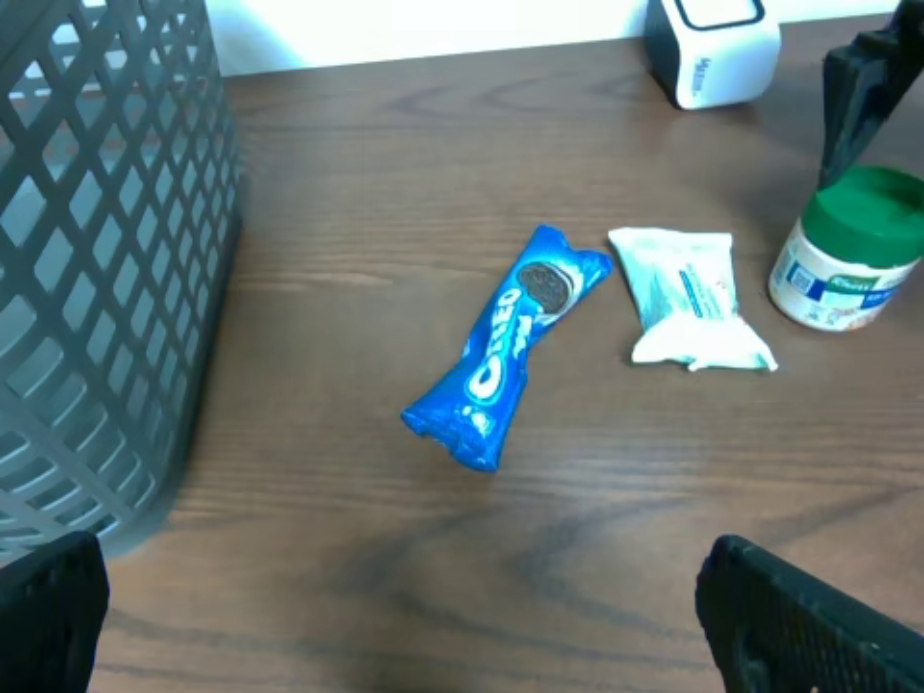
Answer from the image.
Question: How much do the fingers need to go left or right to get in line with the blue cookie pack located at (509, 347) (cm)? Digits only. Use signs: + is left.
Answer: -7

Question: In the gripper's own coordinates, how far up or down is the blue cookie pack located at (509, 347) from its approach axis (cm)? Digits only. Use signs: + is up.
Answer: -10

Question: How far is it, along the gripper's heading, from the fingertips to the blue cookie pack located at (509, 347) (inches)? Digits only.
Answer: 11

